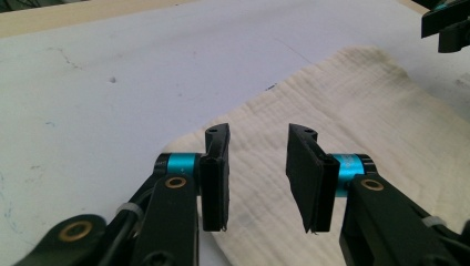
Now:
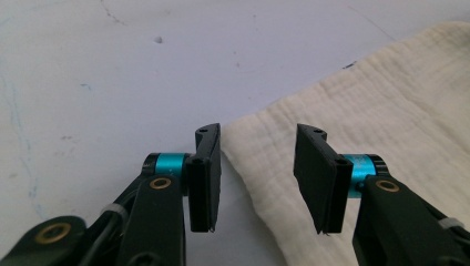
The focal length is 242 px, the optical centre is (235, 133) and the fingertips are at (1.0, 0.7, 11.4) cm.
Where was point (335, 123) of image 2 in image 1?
[257, 134]
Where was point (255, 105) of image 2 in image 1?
[194, 126]
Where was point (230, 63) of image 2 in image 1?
[173, 94]
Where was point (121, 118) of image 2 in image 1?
[83, 146]
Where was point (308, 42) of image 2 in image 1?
[238, 71]
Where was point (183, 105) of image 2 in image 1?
[135, 132]
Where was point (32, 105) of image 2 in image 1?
[3, 144]
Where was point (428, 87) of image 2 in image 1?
[333, 98]
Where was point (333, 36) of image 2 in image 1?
[258, 64]
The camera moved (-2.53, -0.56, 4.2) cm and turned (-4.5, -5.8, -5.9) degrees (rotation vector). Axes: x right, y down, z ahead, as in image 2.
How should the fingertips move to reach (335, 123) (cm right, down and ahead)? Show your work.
Match in image 1: (257, 134)
Lens distortion: small
Corrected for the turn = (257, 134) rotated by (4.5, 5.8, 5.9) degrees = (283, 118)
Shift in x = 283 - 335 = -52 px
Pixels from centre = 283 - 235 = 48 px
Depth = (focal length * move right - pixels from centre * move ahead) / shift = (242 * (-2.53) - 48 * 4.2) / (-52) = (-612.26 - 201.6) / (-52) = -813.86 / (-52) = 15.7 cm
Right of the camera = (x - centre x) * depth / focal length = (335 - 235) * 15.7 / 242 = 6.5 cm
Down from the camera = (y - centre y) * depth / focal length = (123 - 133) * 15.7 / 242 = -0.6 cm
Offset = (right, down, depth) - fingertips = (6.5, -0.6, 15.7) - (1.0, 0.7, 11.4) = (5.5, -1.3, 4.3) cm
Between the fingers? no
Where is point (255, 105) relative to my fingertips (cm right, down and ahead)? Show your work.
Match in image 1: (194, 126)
Lens distortion: small
Corrected for the turn = (194, 126) rotated by (4.5, 5.8, 5.9) degrees = (221, 104)
Shift in x = 221 - 255 = -34 px
Pixels from centre = 221 - 235 = -14 px
Depth = (focal length * move right - pixels from centre * move ahead) / shift = (242 * (-2.53) - (-14) * 4.2) / (-34) = (-612.26 - (-58.8)) / (-34) = -553.46 / (-34) = 16.3 cm
Right of the camera = (x - centre x) * depth / focal length = (255 - 235) * 16.3 / 242 = 1.3 cm
Down from the camera = (y - centre y) * depth / focal length = (105 - 133) * 16.3 / 242 = -1.9 cm
Offset = (right, down, depth) - fingertips = (1.3, -1.9, 16.3) - (1.0, 0.7, 11.4) = (0.3, -2.6, 4.9) cm
Between the fingers? no
